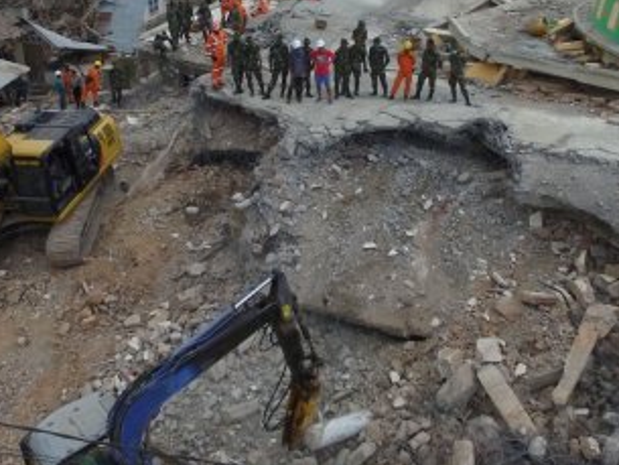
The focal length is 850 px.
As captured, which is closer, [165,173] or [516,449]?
[516,449]

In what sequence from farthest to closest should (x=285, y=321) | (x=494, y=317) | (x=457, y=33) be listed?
(x=457, y=33)
(x=494, y=317)
(x=285, y=321)

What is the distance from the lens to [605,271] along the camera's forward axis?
11.0 meters

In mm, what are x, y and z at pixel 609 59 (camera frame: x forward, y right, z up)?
(16103, 5734, 3299)

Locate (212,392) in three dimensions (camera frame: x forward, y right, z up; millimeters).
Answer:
(10371, -1187, -1944)

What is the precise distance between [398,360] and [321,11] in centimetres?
1253

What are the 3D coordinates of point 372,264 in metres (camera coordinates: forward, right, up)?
(11.36, 0.84, -0.43)

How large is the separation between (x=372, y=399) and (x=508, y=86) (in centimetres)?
849

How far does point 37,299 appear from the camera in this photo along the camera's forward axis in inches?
482

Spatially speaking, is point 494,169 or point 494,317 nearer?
point 494,317

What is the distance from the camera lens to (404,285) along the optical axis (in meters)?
11.0

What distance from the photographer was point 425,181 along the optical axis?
1292cm

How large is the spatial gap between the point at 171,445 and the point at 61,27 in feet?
71.6

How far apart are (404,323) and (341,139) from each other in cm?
392

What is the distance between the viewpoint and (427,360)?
33.2 ft

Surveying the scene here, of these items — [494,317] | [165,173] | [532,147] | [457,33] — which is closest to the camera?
[494,317]

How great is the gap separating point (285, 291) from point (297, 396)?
1.41 metres

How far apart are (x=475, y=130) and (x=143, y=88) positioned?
911 cm

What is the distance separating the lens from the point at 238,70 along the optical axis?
582 inches

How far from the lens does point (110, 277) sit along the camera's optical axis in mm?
12558

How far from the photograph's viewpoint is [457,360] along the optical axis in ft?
32.4

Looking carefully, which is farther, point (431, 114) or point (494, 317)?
point (431, 114)

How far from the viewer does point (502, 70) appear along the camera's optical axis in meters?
16.5
